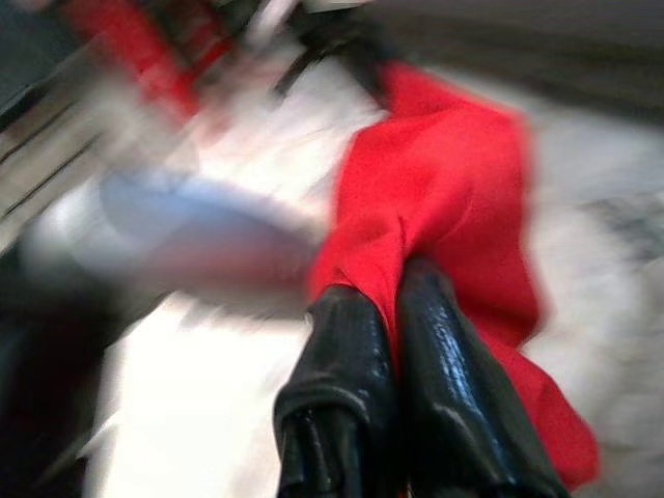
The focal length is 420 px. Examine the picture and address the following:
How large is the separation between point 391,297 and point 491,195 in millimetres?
52

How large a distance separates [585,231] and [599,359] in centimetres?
24.8

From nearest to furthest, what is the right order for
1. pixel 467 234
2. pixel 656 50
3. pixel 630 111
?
pixel 467 234 → pixel 656 50 → pixel 630 111

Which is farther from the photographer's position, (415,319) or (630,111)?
(630,111)

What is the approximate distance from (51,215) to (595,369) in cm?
87.9

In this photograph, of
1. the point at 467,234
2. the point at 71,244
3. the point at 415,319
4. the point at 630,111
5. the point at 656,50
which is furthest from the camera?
the point at 630,111

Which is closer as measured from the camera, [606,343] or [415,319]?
[415,319]

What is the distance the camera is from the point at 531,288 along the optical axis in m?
0.121

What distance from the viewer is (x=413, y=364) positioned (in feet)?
0.197

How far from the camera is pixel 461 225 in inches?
4.07

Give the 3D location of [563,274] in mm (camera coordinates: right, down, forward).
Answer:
(457, 58, 821)

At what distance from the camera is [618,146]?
0.902 m

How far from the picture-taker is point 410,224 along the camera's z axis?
0.092 meters

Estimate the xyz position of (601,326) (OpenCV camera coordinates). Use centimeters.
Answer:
(50.7, 15.3, 78.5)

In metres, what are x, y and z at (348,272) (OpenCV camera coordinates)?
(0.003, 0.005, 0.076)

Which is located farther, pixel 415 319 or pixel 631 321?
pixel 631 321

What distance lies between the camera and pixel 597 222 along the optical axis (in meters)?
0.839

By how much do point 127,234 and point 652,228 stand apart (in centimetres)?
93.1

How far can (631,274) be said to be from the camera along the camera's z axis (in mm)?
791

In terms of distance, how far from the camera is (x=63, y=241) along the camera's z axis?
223 mm

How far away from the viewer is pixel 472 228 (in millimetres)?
105

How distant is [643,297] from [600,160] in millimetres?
307

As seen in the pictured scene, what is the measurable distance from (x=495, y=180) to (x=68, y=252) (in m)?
0.217
